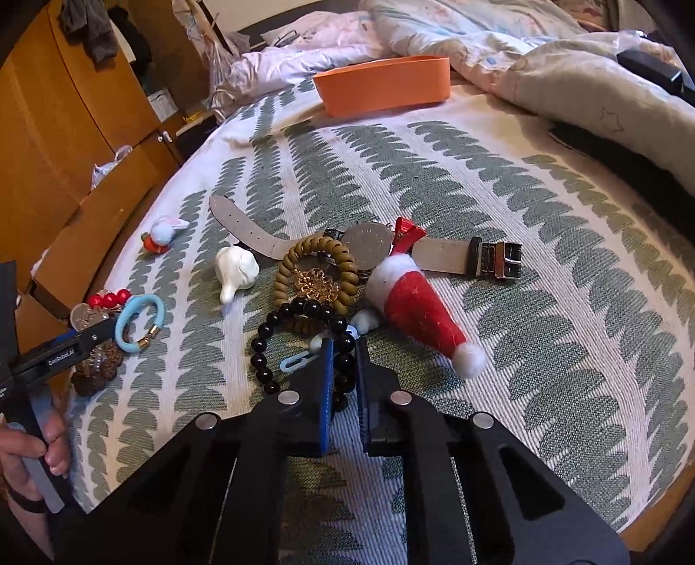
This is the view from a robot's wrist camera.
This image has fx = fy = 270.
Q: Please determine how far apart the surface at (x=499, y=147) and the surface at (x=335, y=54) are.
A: About 836 mm
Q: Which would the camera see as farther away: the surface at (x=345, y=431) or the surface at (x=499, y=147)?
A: The surface at (x=499, y=147)
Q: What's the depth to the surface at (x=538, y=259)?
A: About 120 mm
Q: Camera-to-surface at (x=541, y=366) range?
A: About 93 mm
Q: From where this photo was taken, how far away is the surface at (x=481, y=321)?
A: About 117 mm
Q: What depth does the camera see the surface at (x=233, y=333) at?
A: About 167 mm
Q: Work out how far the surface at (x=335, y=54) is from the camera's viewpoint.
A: About 691 mm
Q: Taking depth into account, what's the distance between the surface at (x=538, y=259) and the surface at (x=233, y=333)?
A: About 194 mm
